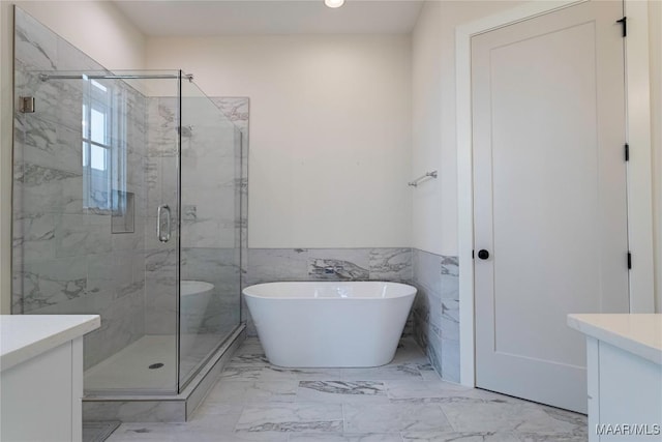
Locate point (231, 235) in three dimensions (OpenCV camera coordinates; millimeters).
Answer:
(-875, 127, 3006)

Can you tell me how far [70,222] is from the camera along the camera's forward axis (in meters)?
2.16

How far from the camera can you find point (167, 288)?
96.9 inches

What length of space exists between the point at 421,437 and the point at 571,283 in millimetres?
1143

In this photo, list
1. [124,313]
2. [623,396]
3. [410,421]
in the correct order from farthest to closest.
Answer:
1. [124,313]
2. [410,421]
3. [623,396]

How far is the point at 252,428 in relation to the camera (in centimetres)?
172

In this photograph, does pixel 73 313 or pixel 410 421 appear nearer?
pixel 410 421

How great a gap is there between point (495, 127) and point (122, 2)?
290 cm

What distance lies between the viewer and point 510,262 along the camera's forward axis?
2.02m

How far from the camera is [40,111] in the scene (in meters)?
1.91

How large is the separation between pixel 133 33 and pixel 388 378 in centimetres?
343

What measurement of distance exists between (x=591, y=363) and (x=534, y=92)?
166cm

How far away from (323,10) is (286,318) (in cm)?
241

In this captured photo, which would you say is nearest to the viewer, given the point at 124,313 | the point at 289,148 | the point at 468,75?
the point at 468,75

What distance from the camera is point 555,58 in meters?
1.90

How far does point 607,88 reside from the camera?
5.85 ft

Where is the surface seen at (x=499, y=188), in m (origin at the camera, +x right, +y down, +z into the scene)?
(1.00, -0.19, 2.05)

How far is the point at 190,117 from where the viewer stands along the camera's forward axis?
2.36 metres

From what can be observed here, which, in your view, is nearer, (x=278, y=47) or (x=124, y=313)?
(x=124, y=313)

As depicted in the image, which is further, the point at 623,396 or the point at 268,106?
the point at 268,106

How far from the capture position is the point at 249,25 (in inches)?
117

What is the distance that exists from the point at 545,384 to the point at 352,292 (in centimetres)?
148

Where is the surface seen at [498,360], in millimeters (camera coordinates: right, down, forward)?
(1007, 842, 2068)
